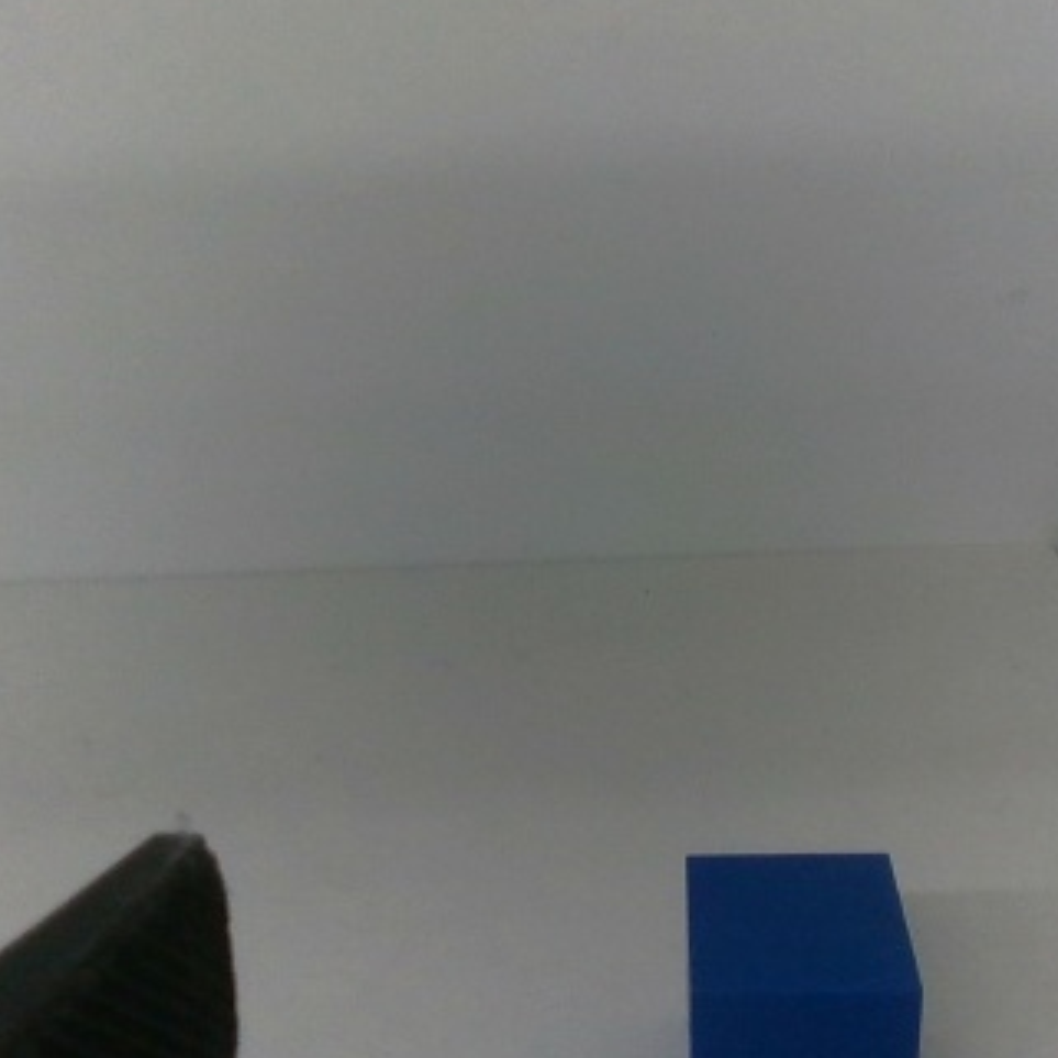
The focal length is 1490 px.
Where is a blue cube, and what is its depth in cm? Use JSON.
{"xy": [805, 993], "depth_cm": 31.6}
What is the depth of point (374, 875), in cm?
45.4
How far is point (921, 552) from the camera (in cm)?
66.2
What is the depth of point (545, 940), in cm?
42.2
